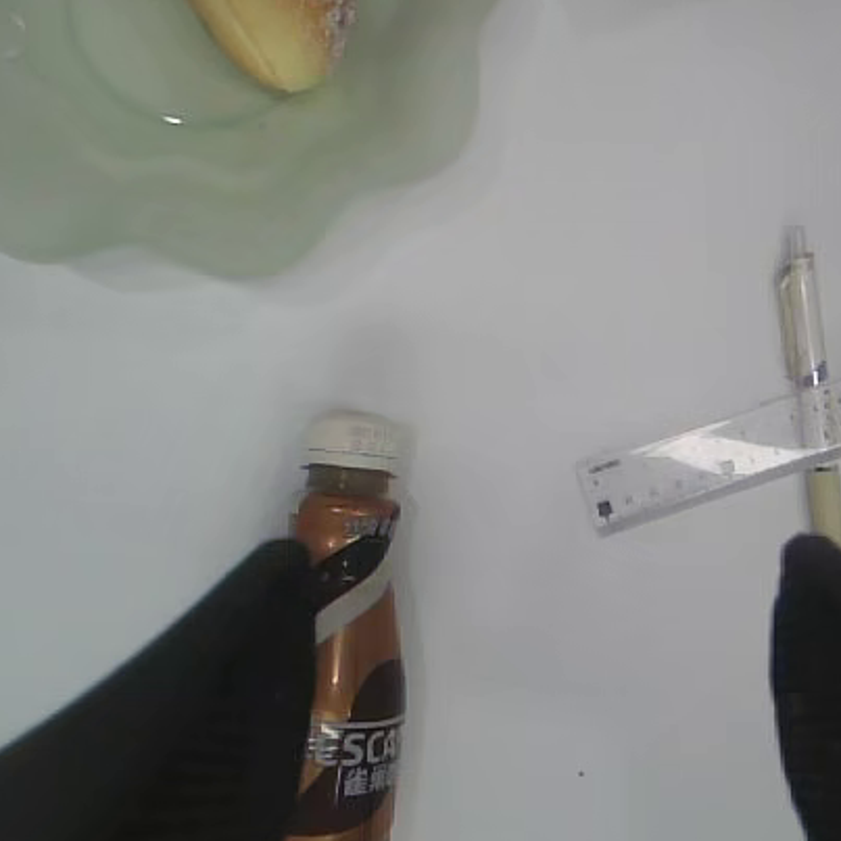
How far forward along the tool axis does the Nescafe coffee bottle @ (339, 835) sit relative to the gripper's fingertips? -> Around 5.5 in forward.
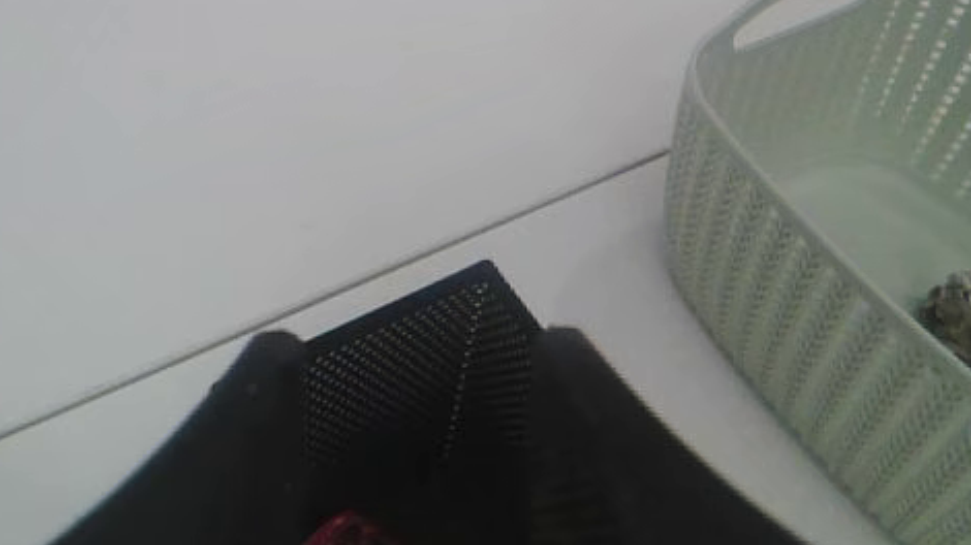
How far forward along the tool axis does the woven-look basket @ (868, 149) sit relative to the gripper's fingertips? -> Around 11.0 in forward.
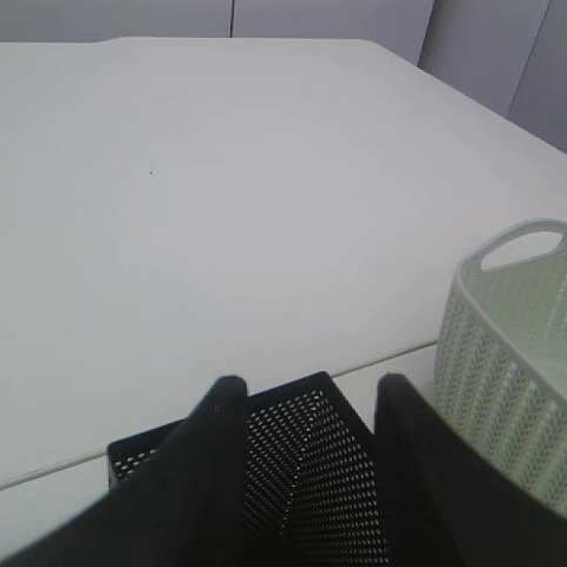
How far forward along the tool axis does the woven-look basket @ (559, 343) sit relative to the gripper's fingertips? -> Around 9.0 in forward.
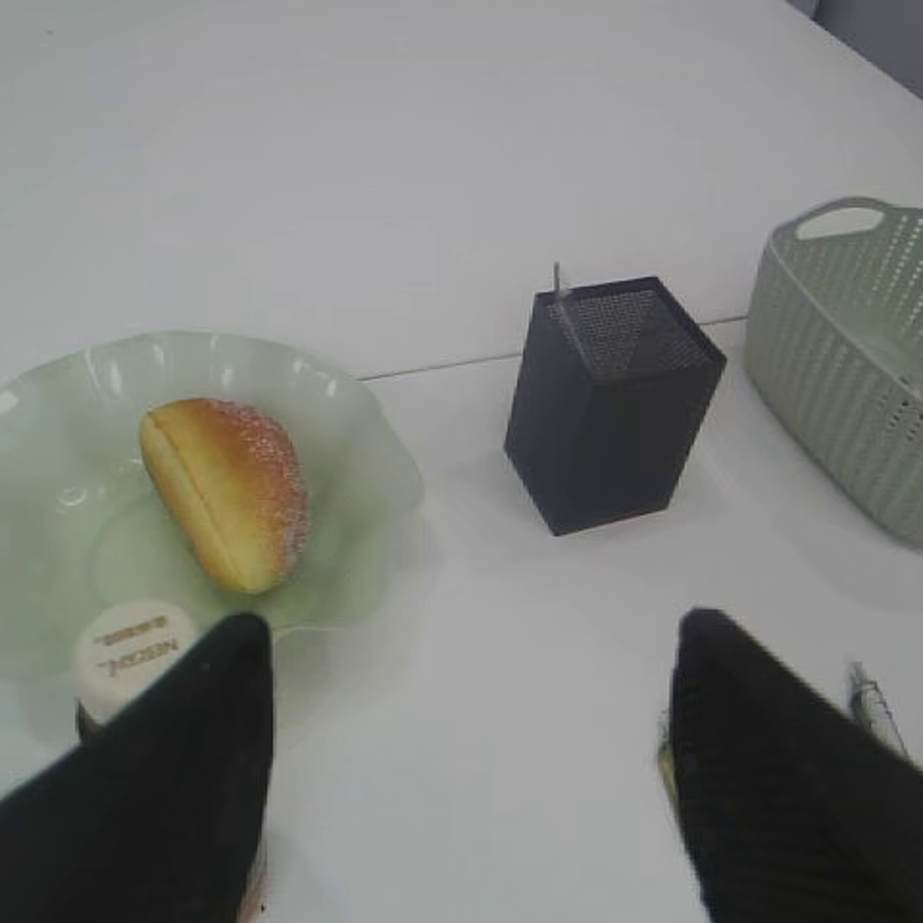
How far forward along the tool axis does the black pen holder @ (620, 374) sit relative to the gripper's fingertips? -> Around 12.3 in forward.
